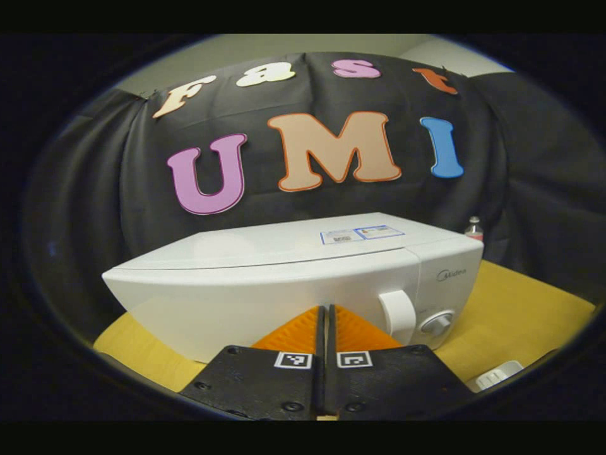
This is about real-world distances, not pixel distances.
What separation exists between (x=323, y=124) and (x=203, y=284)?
52.0cm

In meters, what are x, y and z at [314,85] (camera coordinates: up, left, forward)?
(0.477, -0.018, 0.455)

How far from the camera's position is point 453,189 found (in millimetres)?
493

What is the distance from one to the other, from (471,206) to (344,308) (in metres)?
0.615

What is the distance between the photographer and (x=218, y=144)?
0.500 meters

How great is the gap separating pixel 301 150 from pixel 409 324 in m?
0.499

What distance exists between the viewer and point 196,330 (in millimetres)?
156

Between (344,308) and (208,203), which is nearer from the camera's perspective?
(344,308)

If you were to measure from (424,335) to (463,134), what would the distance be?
680 mm

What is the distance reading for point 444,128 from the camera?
0.452 metres

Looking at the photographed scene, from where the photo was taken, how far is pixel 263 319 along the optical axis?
0.469 ft

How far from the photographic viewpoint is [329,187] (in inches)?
20.40

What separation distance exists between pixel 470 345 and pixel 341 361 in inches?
12.15

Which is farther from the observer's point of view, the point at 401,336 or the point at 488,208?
the point at 488,208

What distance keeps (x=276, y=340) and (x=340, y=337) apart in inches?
1.37

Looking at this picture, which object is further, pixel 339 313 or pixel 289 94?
pixel 289 94

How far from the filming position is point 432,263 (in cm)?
13.1

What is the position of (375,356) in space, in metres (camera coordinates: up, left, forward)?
(-0.061, -0.029, 0.064)

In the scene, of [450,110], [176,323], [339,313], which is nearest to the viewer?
[339,313]

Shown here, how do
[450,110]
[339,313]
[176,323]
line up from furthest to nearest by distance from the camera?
[450,110] → [176,323] → [339,313]

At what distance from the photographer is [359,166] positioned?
1.647 ft

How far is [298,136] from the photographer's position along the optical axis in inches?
19.27

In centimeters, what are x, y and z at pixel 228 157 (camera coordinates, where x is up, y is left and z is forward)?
(22.3, 21.3, 50.9)
